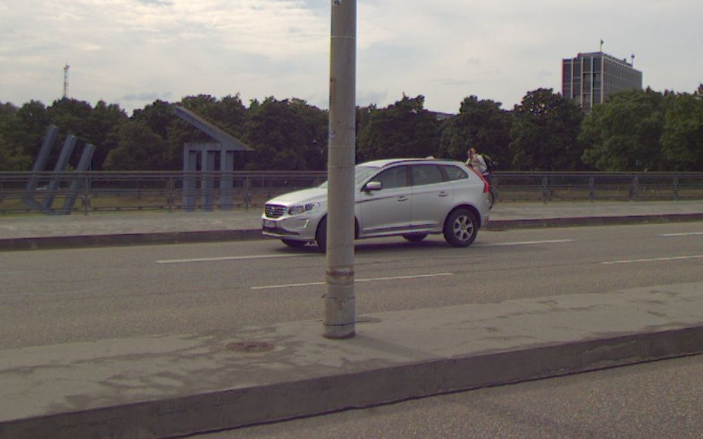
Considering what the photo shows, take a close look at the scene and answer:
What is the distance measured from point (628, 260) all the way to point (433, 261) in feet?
8.98

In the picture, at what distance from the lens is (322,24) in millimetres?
5382

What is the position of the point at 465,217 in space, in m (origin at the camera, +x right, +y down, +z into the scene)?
(2.19, -0.06, 16.08)

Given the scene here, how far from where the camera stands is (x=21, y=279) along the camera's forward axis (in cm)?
933

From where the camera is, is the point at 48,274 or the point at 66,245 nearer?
the point at 48,274

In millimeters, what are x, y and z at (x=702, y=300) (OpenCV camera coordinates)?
(2793, 611, 6728)

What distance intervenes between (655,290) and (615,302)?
0.66 metres

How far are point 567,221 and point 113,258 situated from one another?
500 inches

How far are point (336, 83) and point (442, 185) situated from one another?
34.5 feet

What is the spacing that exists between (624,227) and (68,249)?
1231cm

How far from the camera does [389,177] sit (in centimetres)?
1525

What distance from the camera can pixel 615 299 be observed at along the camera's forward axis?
21.7 ft

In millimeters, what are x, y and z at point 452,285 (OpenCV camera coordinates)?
(1092, 680, 9028)

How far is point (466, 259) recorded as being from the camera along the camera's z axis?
11.9 meters

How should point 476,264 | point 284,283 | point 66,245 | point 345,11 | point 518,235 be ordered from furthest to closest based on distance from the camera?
point 518,235 → point 66,245 → point 476,264 → point 284,283 → point 345,11

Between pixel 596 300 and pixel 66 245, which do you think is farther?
pixel 66 245

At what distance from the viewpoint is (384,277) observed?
31.9 ft

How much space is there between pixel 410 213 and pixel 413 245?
1.29m

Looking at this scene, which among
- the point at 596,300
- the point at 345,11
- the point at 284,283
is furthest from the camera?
the point at 284,283

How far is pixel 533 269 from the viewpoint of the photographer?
34.4ft

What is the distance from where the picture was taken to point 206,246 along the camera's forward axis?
13.8 metres

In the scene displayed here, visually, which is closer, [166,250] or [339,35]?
[339,35]

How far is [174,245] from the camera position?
45.3ft
